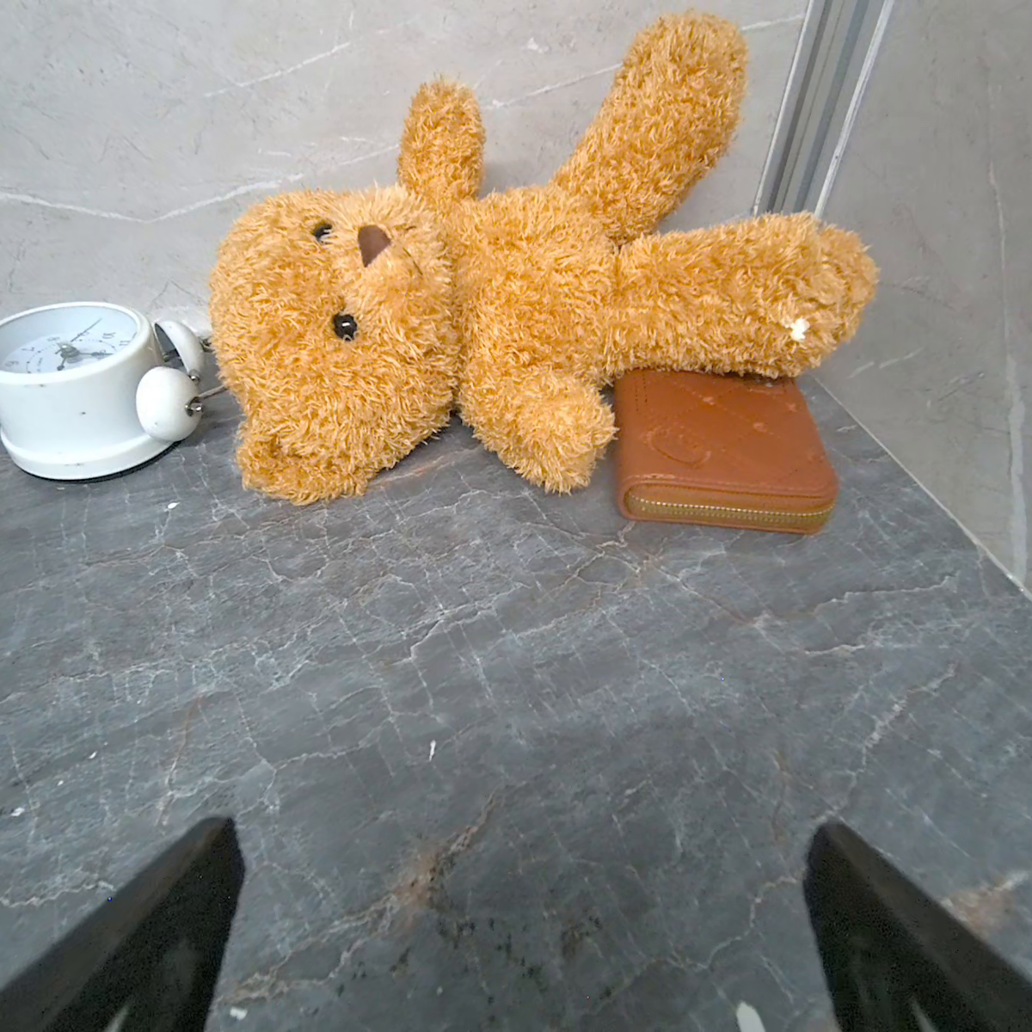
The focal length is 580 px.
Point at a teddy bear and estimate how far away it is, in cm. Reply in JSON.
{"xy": [420, 298], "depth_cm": 25.0}
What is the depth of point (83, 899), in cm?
16.7
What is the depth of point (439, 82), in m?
0.333
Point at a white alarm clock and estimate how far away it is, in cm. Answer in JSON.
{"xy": [82, 389], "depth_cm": 25.7}
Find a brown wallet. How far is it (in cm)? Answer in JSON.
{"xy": [724, 460], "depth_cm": 27.5}
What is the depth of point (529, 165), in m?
0.414
